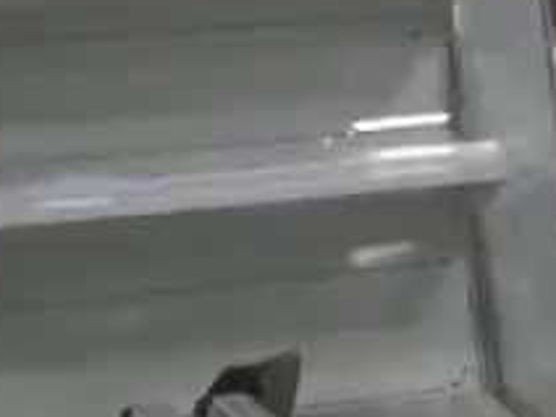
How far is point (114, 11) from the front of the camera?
1.439 metres

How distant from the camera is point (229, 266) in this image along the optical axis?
142.4 cm

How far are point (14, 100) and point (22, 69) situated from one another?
2.08 inches

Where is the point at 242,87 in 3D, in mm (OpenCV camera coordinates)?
(-53, -204, 1478)

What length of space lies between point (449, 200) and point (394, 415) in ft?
1.180

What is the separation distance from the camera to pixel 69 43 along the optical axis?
4.860 ft

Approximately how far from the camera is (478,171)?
3.555 ft

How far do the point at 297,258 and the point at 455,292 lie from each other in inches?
10.36

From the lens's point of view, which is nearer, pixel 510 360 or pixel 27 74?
pixel 510 360

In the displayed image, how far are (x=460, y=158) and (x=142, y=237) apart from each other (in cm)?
57.0

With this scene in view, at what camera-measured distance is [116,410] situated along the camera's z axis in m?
1.411

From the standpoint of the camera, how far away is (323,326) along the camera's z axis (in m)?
1.413

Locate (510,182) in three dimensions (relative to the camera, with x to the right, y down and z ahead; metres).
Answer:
(0.325, -0.036, 1.175)

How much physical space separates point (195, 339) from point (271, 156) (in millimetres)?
320

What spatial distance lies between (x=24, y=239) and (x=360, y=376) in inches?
22.35

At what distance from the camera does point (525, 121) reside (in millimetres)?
1077

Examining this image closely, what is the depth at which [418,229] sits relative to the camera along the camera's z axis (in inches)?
55.87

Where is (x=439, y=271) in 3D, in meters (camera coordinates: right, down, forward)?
(0.269, 0.103, 1.412)

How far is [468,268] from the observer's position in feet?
4.613
